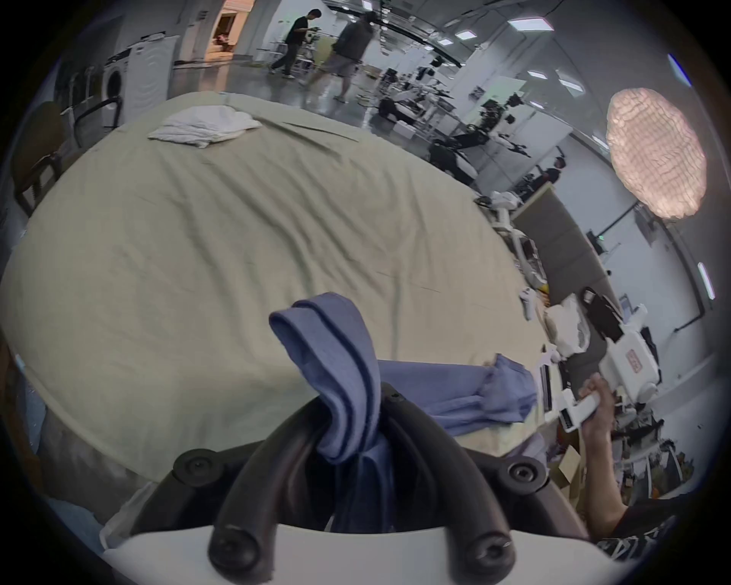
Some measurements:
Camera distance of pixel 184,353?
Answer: 178 millimeters
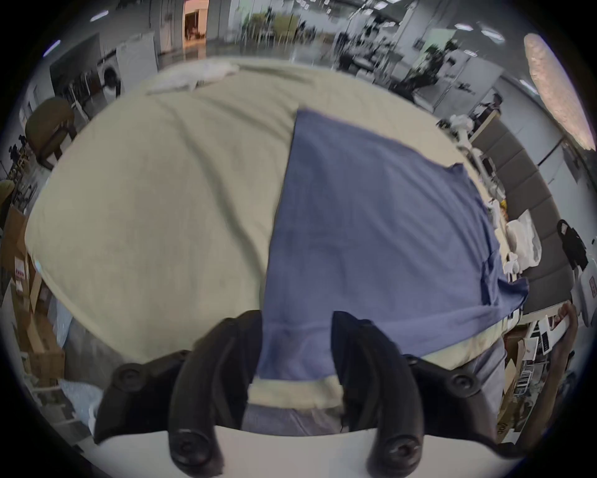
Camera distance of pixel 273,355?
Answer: 140 millimeters
